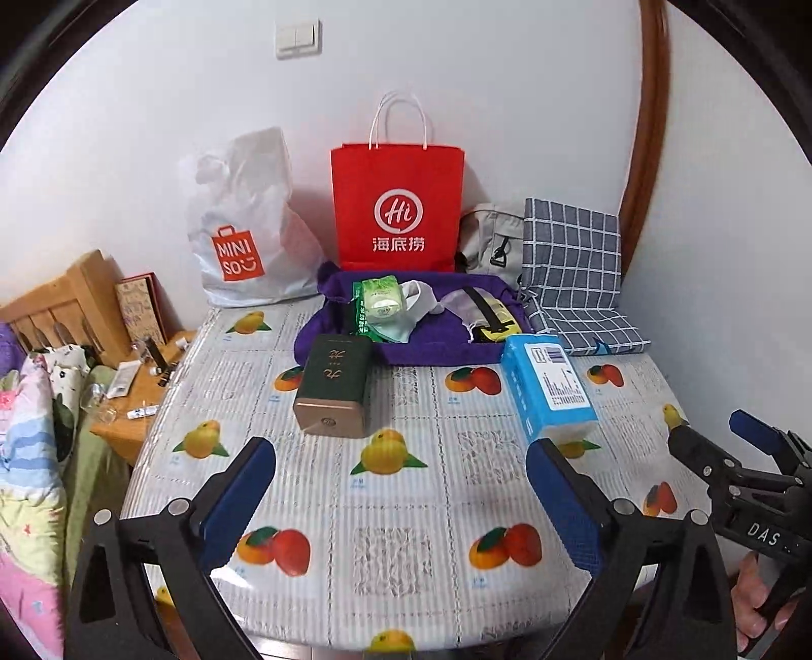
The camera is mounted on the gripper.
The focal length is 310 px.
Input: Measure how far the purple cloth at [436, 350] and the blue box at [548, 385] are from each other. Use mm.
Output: ~163 mm
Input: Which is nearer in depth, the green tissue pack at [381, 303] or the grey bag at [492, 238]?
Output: the green tissue pack
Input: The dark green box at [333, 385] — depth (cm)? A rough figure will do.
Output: ~35 cm
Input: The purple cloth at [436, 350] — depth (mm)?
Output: ~438 mm
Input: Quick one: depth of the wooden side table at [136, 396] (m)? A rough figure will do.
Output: ~0.58 m
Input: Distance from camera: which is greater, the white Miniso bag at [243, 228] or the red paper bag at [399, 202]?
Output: the red paper bag
